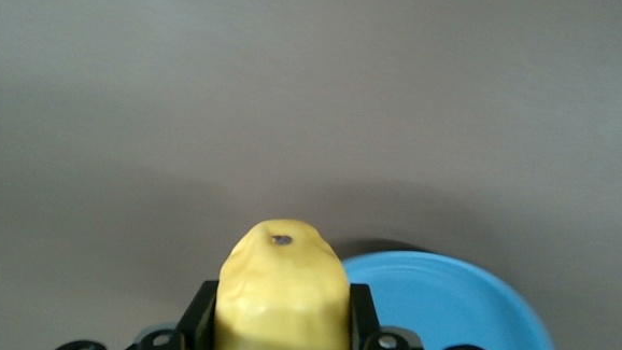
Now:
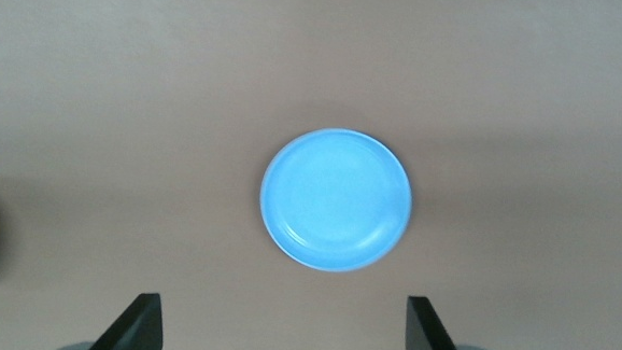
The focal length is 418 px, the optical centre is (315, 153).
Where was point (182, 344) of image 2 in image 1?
out of view
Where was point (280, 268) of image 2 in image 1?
out of view
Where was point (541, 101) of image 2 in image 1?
out of view
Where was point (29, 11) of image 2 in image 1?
out of view
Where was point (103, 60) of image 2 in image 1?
out of view
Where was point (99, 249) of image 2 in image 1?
out of view
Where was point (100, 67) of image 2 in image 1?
[4, 3]
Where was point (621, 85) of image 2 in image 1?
out of view
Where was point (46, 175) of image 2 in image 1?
out of view
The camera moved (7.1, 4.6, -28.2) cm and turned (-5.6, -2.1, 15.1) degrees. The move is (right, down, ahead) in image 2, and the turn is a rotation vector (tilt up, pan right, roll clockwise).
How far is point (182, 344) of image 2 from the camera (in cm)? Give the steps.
Match in image 1: out of view, so can't triangulate
Depth by eye ≈ 62.4 cm
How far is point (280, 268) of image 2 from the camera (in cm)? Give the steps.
Match in image 1: out of view, so can't triangulate
Depth by eye ≈ 59.5 cm
